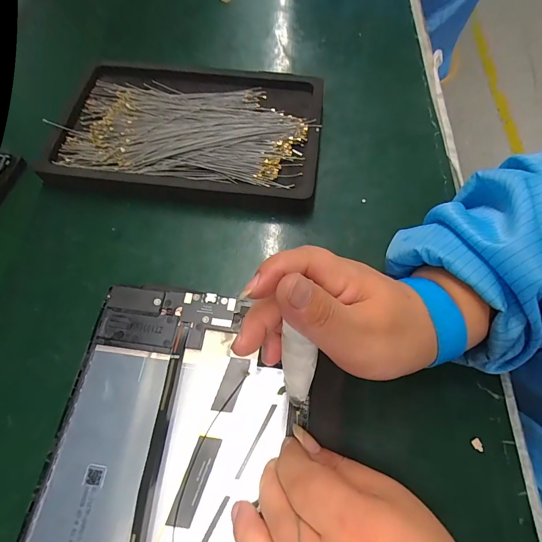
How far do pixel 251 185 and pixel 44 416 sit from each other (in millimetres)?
228

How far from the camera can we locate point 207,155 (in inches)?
12.45

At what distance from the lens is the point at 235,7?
0.47 metres

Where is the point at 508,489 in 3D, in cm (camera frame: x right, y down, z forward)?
(14.8, 13.6, 22.0)

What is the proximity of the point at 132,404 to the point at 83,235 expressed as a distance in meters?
0.16

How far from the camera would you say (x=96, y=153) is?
32.5 cm

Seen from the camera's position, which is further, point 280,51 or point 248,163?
point 280,51

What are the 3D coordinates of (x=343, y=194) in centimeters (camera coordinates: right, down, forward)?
(6.6, -6.9, 32.0)

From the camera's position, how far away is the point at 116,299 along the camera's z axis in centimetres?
24.8

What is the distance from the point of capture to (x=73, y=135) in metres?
0.33

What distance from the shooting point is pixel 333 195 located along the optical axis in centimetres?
31.8

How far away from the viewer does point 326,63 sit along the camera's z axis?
0.41 metres

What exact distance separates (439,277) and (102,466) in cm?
22.5

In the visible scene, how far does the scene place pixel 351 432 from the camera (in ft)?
0.77

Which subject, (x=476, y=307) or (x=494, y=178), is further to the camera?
(x=494, y=178)

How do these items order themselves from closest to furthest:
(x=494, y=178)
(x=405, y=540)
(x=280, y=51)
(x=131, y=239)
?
(x=405, y=540), (x=494, y=178), (x=131, y=239), (x=280, y=51)

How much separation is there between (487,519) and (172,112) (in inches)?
15.58

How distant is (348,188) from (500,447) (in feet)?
0.74

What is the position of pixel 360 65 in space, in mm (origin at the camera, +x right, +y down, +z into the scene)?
(105, -240, 413)

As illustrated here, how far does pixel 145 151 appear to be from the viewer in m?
0.32

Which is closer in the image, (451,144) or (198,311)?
(198,311)

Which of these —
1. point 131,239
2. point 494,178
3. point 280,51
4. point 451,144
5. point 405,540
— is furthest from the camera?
point 280,51
